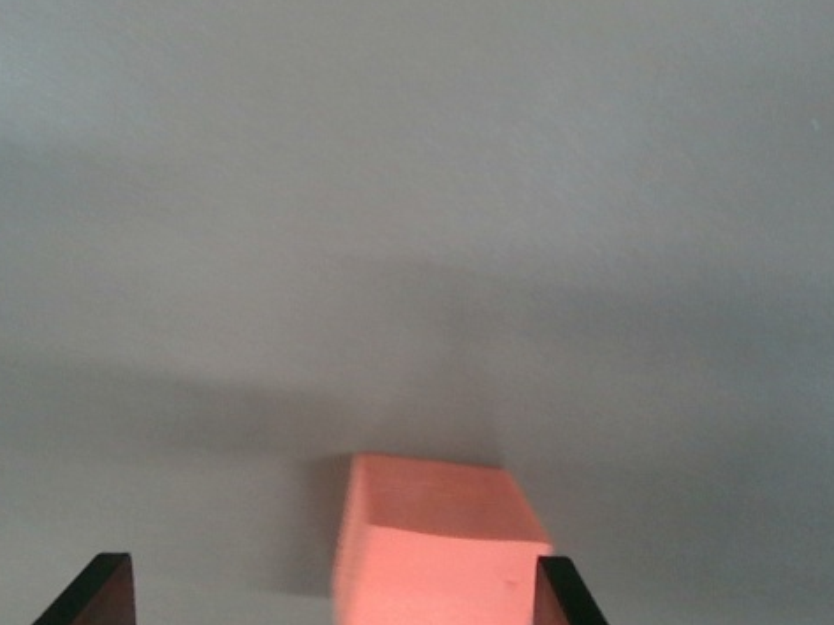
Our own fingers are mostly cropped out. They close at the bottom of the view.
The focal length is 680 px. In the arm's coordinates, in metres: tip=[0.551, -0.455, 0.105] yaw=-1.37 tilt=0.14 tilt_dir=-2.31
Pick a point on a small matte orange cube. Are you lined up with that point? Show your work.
Small matte orange cube: pixel (438, 585)
Spot straight below the gripper: (327, 442)
Gap right in the image ≈ 0.035 m
Gap up in the image ≈ -0.031 m
Image right, in the arm's axes = (cos(yaw), sin(yaw)) = (cos(-1.37), sin(-1.37)) = (0.199, -0.980)
Image up, in the arm's axes = (-sin(yaw), cos(yaw)) = (0.980, 0.199)
Move = gap right · image right + gap up · image up = 0.035 · (0.199, -0.980) + (-0.031) · (0.980, 0.199) = (-0.023, -0.040) m
Goal = tip + move = (0.551, -0.455) + (-0.023, -0.040) = (0.528, -0.495) m
Length of the move = √((-0.023)² + (-0.040)²) = 0.046 m
Lined up (within 0.02 m)? 0.046 ≥ 0.02, so no
